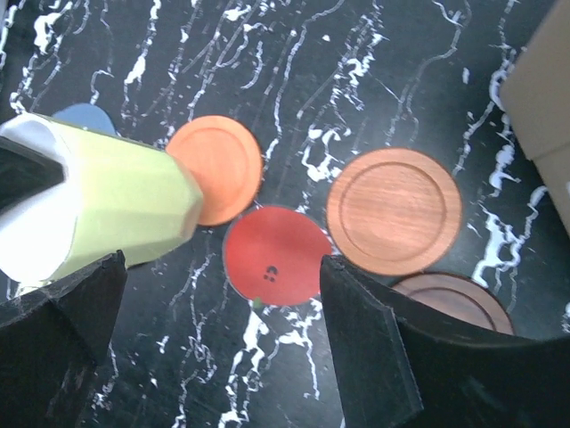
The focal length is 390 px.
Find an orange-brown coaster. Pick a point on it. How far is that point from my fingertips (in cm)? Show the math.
Where the fingertips would meet: pixel (218, 263), depth ~ 14.9 cm
Orange-brown coaster: pixel (394, 201), depth ~ 26.9 cm
Forward = object depth - fingertip depth = 26.9 - 14.9 = 12.0 cm
Right of the fingertips ~ 11.7 cm
Down from the fingertips ~ -2.9 cm
Distance = sqrt(forward**2 + right**2 + down**2) = sqrt(12.0**2 + 11.7**2 + (-2.9)**2) = 17.0 cm
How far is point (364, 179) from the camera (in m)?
0.276
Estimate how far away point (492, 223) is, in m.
0.255
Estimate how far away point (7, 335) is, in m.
0.074
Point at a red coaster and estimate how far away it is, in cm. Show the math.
Location: (276, 245)
Opposite edges: (261, 301), (289, 210)
Apparent size = sqrt((289 - 261)**2 + (301 - 210)**2) = 95 px
True size ~ 7.5 cm
Distance = focal length * true size / apparent size = 390 * 7.5 / 95 = 30.8 cm
